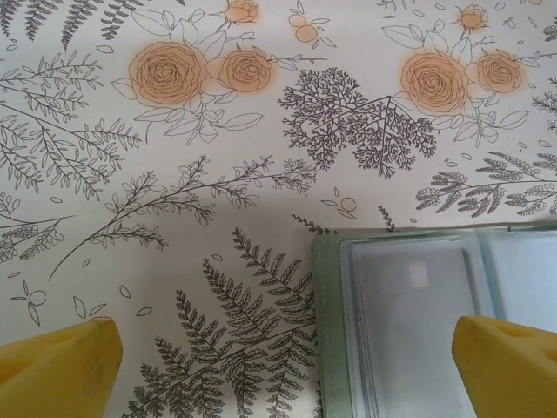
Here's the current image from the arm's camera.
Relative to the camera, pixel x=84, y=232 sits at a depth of 15 cm.
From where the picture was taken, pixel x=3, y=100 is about 17 cm away.
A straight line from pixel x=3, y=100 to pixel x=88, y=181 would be 6 cm long.
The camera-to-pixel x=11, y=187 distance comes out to 16 cm.
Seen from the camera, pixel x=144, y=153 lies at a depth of 17 cm.
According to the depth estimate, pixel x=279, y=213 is 16 cm from the camera.
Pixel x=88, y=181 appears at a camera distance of 16 cm.
